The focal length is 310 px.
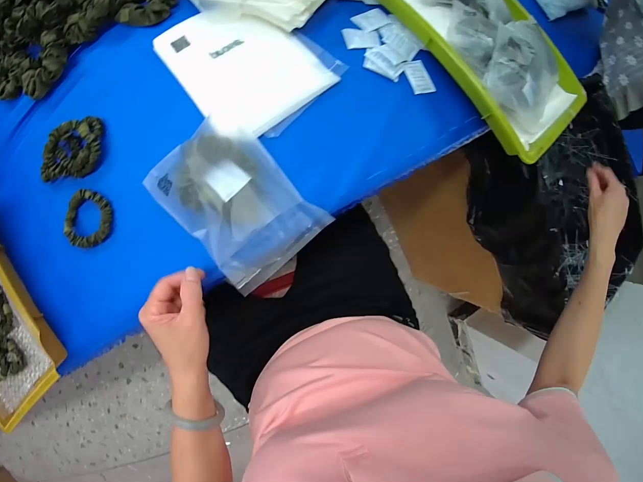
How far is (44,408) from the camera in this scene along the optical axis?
0.936m

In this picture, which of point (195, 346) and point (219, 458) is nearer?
point (195, 346)

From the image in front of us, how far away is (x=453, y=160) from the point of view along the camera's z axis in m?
0.603

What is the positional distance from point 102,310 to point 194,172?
203 millimetres

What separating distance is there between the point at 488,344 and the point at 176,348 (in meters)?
1.000

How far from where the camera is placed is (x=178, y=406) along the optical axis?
0.270 metres

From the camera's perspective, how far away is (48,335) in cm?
25.8

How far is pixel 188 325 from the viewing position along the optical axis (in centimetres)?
26.6

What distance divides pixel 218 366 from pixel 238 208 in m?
0.326

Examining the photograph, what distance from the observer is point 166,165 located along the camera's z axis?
0.294 metres

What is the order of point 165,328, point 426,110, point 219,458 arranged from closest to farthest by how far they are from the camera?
1. point 165,328
2. point 219,458
3. point 426,110

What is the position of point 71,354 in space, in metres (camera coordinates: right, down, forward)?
(-0.324, 0.147, 0.294)

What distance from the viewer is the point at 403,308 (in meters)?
0.513

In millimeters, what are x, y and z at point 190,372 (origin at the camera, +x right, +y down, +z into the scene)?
(-125, 129, 268)

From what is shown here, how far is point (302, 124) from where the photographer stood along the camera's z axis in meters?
0.340

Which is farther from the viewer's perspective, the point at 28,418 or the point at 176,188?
the point at 28,418

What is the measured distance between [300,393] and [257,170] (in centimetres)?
24.0

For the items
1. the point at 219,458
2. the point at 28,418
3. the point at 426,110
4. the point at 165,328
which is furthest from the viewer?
the point at 28,418

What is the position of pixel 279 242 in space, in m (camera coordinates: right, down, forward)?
(-0.046, 0.002, 0.342)

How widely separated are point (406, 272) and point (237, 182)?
983 mm

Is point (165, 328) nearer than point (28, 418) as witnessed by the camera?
Yes

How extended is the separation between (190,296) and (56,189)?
24.1 centimetres

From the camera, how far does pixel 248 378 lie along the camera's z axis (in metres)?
0.455
